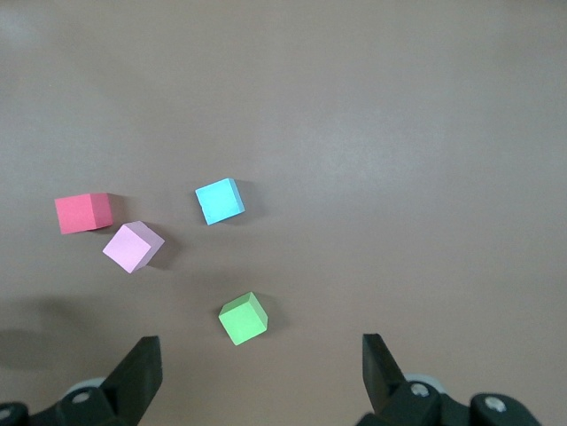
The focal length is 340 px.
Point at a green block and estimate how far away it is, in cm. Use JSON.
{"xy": [243, 317], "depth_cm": 57.3}
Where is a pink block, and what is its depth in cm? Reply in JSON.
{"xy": [135, 244], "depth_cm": 56.1}
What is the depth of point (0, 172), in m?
0.62
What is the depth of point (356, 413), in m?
0.65
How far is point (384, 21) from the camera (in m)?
0.59
